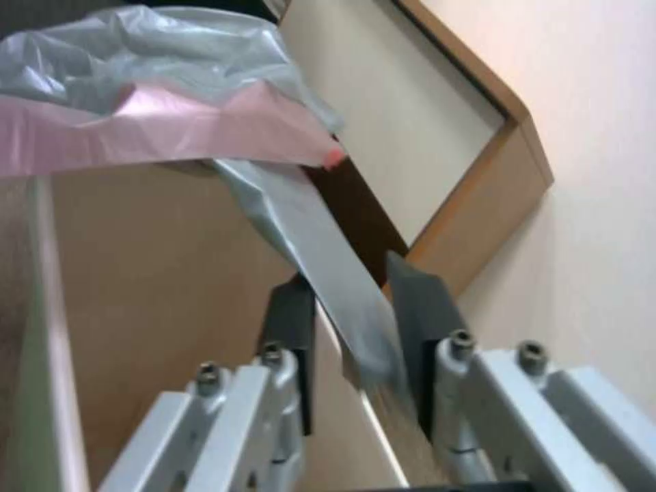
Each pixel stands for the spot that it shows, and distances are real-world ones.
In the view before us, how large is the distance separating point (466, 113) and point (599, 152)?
0.360 metres

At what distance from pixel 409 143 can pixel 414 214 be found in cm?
6.5

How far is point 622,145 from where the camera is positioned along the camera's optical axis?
1.756ft

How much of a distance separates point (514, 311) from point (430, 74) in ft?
1.373

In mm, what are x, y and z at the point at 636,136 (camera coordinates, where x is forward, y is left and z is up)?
(526, -493, 132)

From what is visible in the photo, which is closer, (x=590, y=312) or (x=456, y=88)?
(x=456, y=88)

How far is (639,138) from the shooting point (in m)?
0.523

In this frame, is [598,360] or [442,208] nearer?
[442,208]

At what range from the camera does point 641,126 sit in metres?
0.523

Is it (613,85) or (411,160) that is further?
(613,85)

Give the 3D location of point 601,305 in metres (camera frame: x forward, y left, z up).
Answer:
(0.549, -0.458, -0.073)

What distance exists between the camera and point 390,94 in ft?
1.392

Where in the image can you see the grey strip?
[322, 252]

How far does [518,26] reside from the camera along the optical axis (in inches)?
24.92

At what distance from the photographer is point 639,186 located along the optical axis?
52.2cm

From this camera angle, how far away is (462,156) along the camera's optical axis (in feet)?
1.205

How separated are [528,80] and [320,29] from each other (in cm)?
40.8

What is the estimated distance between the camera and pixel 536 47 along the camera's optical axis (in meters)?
0.614
